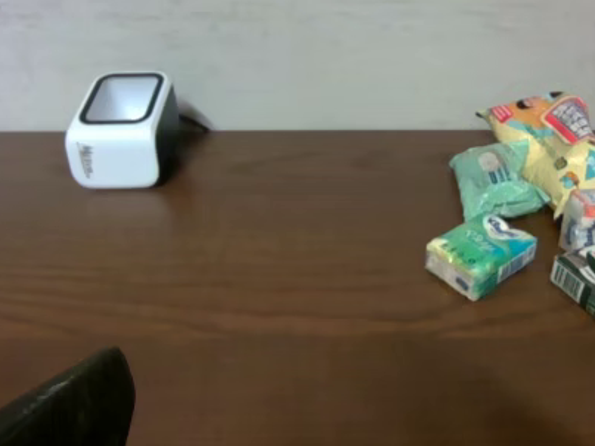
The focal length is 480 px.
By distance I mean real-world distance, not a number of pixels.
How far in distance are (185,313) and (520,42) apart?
1.530 ft

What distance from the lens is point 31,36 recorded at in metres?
0.60

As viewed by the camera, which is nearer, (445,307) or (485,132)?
(445,307)

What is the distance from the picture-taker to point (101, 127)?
494 millimetres

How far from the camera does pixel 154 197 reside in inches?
19.61

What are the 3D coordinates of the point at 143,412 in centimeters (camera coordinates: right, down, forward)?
(-8.6, 10.8, 29.0)

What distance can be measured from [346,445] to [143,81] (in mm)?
432

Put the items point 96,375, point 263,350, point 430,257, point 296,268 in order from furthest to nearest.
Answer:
point 296,268 → point 430,257 → point 263,350 → point 96,375

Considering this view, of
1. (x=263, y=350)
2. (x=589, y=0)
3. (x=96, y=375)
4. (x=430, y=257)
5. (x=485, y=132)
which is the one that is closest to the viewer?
(x=96, y=375)

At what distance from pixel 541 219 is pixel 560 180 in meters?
0.04

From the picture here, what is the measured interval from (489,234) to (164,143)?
344mm

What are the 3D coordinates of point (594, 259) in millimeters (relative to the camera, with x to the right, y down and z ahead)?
(216, 27, 324)

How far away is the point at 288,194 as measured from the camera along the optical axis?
0.49 metres

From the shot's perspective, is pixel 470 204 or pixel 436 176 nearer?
pixel 470 204

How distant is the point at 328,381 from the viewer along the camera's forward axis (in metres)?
0.29

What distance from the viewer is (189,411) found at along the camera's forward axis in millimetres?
287

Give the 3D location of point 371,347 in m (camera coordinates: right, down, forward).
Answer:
(0.049, 0.081, 0.312)

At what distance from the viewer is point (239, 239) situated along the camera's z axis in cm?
42.5

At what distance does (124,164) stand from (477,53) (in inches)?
16.09

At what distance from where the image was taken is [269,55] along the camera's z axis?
0.57m

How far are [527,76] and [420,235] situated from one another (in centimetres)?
28.8

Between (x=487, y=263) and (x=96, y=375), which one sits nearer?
(x=96, y=375)

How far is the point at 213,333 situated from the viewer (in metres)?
0.34
